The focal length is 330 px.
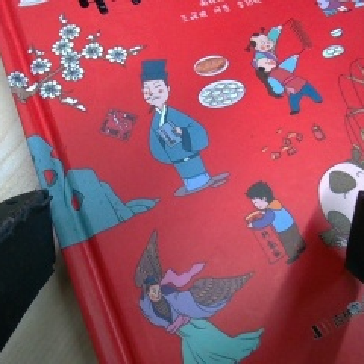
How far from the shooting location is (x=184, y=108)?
0.108m

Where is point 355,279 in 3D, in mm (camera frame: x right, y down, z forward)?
(49, 28, 94)

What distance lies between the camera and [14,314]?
0.223 ft

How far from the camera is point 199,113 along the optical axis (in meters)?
0.107

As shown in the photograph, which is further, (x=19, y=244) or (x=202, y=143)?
(x=202, y=143)

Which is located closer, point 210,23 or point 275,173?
point 275,173

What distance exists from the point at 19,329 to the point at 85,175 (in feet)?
0.161

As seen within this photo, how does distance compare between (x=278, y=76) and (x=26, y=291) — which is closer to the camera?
(x=26, y=291)

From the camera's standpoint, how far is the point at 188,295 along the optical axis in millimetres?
90

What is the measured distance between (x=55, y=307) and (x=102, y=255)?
2.3 centimetres

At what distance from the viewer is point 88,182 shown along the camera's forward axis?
0.098m

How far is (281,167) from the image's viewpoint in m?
0.103

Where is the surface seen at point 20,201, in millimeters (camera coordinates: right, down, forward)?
(-39, 5, 77)

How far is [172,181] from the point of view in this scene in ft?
0.326

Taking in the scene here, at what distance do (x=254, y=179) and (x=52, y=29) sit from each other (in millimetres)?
88

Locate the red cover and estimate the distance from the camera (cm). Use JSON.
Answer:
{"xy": [214, 152], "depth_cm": 10.3}

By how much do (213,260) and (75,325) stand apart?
44 mm

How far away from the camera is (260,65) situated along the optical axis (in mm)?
117
